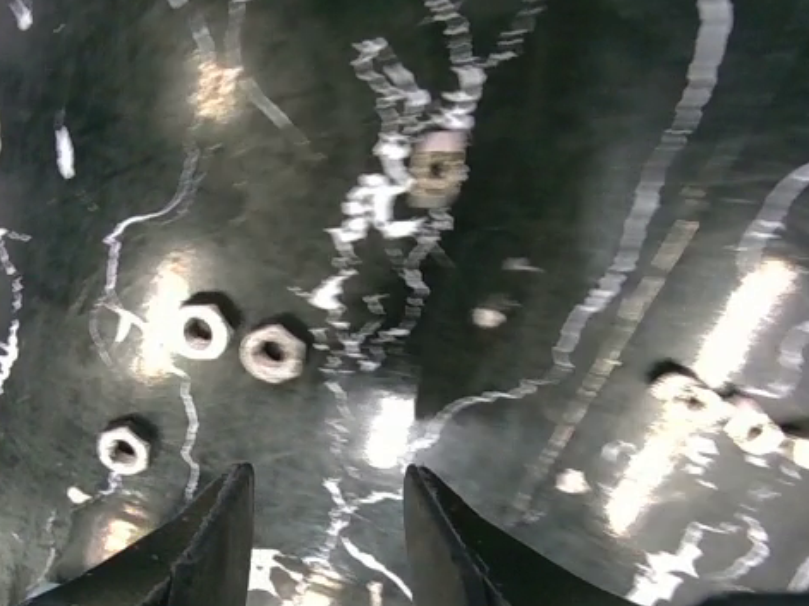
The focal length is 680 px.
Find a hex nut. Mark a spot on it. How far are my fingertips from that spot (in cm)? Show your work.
Where the fingertips would meet: pixel (326, 479), depth ≈ 14.9 cm
Hex nut: pixel (272, 354), depth ≈ 16.3 cm
Ahead = object depth − fingertip depth = 16.3 − 14.9 = 1.4 cm
Right of the fingertips ≈ -1.3 cm
Down from the fingertips ≈ -2.8 cm
Distance = √(ahead² + right² + down²) = √(1.4² + (-1.3)² + (-2.8)²) = 3.4 cm
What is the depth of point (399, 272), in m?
0.150
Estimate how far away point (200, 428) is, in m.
0.177
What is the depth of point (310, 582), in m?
0.194
